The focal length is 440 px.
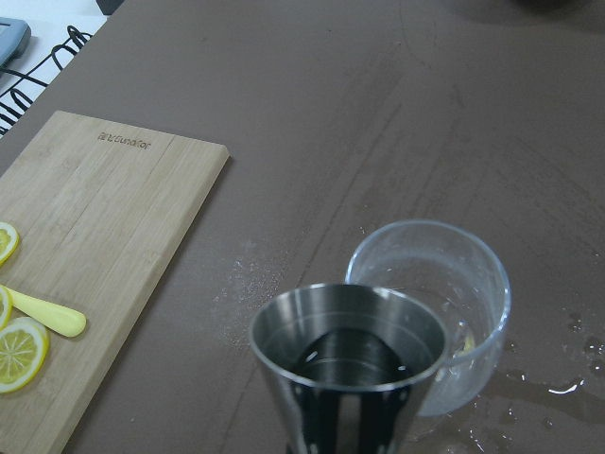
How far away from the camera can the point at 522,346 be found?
33.9cm

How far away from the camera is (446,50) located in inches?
20.49

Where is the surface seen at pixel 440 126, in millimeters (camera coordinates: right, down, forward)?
(144, -109, 463)

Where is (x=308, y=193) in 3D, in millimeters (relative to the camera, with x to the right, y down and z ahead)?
(6, -36, 442)

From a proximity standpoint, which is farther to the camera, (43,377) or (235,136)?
(235,136)

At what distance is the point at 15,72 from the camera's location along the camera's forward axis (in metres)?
0.745

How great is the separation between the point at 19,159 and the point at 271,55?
32.4 centimetres

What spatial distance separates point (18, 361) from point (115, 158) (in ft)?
0.734

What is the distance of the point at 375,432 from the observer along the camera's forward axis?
0.150 m

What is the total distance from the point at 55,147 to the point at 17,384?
27.2 centimetres

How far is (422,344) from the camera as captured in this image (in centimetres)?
17.2

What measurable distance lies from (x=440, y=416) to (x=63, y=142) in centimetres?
48.3

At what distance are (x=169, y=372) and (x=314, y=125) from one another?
0.958 ft

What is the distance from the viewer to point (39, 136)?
1.700 feet

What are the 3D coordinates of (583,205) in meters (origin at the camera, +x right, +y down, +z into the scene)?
(0.251, -0.021, 0.393)

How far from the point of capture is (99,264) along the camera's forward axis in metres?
0.412

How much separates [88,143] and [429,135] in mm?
378

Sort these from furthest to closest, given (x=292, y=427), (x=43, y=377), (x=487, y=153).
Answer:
(x=487, y=153) → (x=43, y=377) → (x=292, y=427)

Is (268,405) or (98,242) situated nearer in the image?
(268,405)

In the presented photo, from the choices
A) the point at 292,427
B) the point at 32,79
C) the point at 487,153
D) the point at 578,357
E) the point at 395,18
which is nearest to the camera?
the point at 292,427

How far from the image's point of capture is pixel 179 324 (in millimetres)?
389

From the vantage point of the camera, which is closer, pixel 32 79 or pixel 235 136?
pixel 235 136

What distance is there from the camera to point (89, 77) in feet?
1.933
